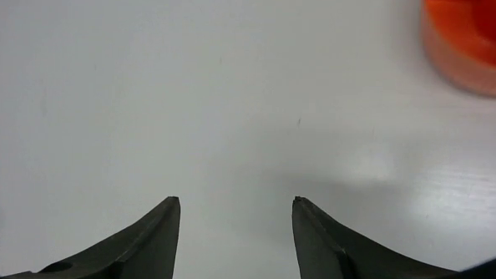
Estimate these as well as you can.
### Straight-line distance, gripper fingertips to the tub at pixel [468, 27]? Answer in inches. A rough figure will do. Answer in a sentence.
The distance separating the tub at pixel [468, 27] from the fingertips is 11 in.

